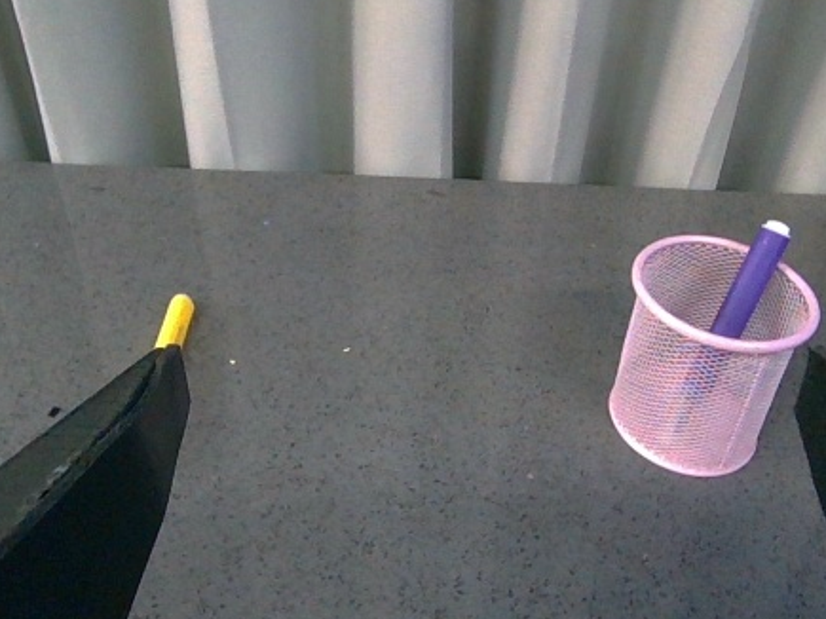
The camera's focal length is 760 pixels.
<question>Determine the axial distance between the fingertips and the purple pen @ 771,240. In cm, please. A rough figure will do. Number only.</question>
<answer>25</answer>
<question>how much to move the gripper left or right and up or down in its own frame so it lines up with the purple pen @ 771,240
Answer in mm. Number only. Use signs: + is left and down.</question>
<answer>-173, 132</answer>
